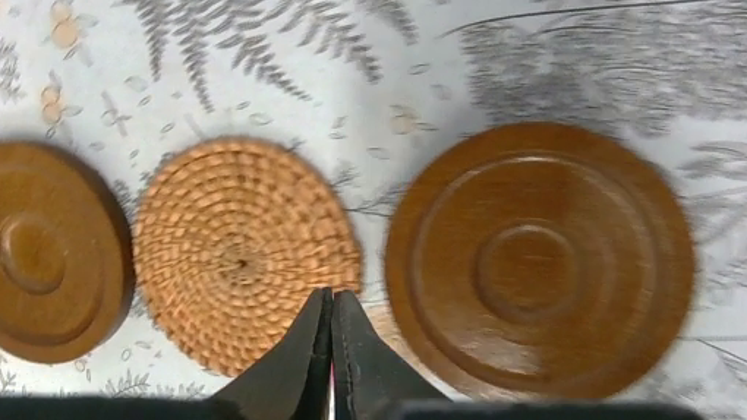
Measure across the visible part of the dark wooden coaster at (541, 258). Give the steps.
Actual size ≈ 10.6 cm
Edge pixels: (385, 252), (693, 266)
Size in pixels = √((693 − 385)² + (266 − 252)²) = 308 px
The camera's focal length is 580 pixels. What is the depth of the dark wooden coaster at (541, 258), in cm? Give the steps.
Distance from the camera = focal length × actual size ÷ size in pixels = 580 × 10.6 ÷ 308 = 20.0 cm
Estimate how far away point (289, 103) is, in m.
0.231
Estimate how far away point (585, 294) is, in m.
0.206
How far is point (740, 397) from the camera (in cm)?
20.8
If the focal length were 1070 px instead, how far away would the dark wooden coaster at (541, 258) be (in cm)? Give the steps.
Distance from the camera = focal length × actual size ÷ size in pixels = 1070 × 10.6 ÷ 308 = 36.8 cm
